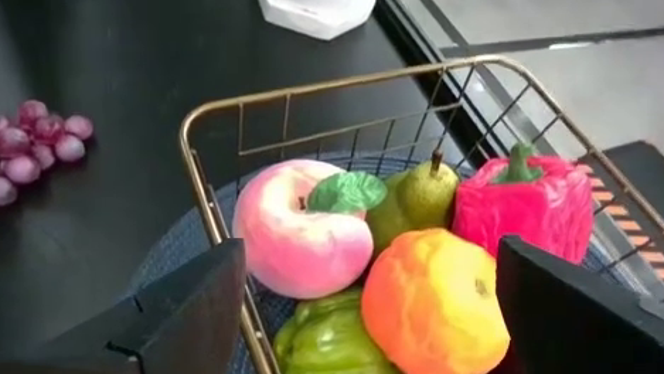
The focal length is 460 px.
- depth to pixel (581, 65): 87 inches
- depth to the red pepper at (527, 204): 9 inches
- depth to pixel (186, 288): 3 inches
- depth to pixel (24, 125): 12 inches
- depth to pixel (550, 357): 3 inches
